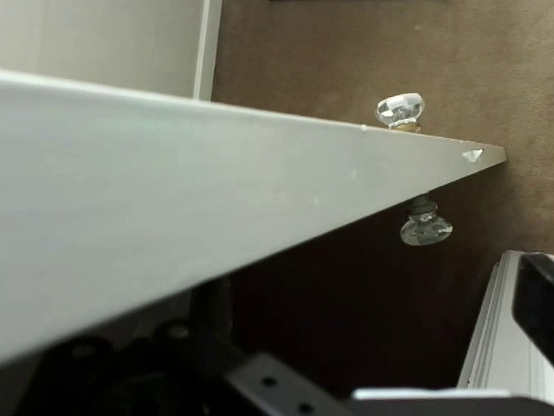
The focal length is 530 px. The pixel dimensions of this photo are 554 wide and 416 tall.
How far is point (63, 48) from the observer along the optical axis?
3.851ft

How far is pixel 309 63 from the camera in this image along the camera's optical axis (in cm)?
167.2

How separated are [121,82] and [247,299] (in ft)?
2.830

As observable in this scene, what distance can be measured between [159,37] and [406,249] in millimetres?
938

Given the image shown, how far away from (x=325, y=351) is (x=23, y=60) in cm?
122.2

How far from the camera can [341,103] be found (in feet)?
5.381

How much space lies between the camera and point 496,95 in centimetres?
145.2

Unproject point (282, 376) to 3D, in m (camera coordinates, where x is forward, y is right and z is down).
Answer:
(0.094, 0.001, 0.030)

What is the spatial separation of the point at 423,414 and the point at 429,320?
62.72 inches

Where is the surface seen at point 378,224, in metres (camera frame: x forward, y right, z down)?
(1.634, 0.309, 0.051)

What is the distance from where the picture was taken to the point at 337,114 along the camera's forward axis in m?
1.651

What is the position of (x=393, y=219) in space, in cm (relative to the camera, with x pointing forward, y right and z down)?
(161.0, 35.1, 3.5)

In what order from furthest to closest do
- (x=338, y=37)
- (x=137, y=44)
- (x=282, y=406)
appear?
(x=338, y=37) → (x=137, y=44) → (x=282, y=406)

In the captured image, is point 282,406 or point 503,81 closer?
point 282,406

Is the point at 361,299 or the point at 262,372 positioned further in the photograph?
the point at 361,299

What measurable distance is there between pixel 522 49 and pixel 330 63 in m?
0.536

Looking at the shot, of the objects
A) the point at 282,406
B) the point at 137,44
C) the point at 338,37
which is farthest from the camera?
the point at 338,37

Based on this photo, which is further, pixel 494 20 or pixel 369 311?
pixel 369 311

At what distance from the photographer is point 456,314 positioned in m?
1.561

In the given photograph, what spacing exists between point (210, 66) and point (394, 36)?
0.587 meters

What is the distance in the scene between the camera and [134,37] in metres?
1.374

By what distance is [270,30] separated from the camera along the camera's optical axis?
5.625 ft

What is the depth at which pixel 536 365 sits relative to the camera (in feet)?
2.171
